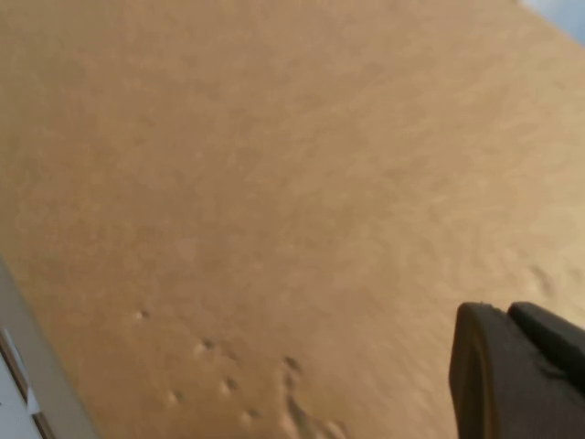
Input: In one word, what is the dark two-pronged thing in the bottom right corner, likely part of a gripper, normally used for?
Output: Grasping
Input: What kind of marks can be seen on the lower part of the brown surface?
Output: Small dents or pits
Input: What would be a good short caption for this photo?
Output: Close-up of a dented brown surface
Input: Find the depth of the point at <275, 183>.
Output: ~6.5 inches.
